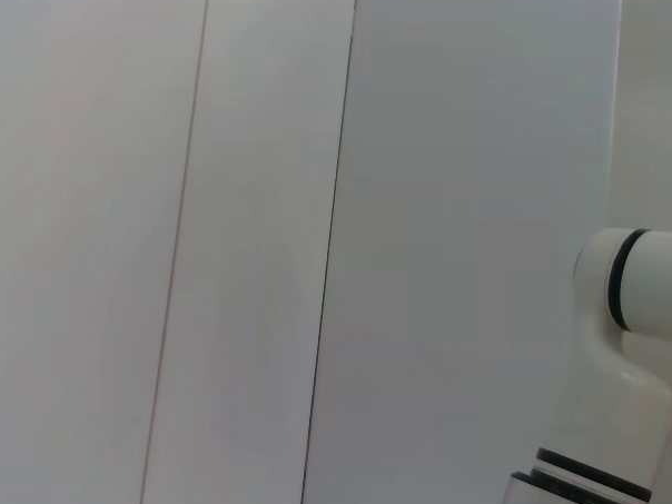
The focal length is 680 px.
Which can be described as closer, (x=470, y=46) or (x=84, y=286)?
(x=84, y=286)

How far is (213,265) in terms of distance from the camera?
0.749 meters

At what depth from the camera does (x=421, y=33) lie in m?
1.050

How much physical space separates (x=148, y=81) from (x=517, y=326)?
0.582m

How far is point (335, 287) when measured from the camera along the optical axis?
102.6 cm

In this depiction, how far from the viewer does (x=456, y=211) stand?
3.253 ft

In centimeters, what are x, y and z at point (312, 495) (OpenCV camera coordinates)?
(-3.5, 35.3, 98.3)

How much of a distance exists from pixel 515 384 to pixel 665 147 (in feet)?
3.664

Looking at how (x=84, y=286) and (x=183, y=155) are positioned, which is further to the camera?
(x=183, y=155)

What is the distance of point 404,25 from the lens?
1.060 metres

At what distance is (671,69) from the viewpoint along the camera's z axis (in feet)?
5.835

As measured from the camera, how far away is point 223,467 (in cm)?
78.5

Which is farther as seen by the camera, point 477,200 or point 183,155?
point 477,200

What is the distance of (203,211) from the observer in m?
0.730

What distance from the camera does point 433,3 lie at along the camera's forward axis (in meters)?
1.052

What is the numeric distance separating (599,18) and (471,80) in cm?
19.4

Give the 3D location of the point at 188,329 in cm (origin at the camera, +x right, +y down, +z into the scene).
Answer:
(-15.5, 8.2, 71.4)

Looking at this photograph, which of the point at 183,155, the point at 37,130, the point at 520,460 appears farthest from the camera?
the point at 520,460

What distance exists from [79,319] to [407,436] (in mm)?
538

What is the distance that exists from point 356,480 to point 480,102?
577 mm

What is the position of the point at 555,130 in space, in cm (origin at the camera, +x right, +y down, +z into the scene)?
(31.1, -17.2, 97.1)

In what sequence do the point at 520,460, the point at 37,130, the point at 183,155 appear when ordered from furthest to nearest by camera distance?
1. the point at 520,460
2. the point at 183,155
3. the point at 37,130

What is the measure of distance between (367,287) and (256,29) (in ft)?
1.315
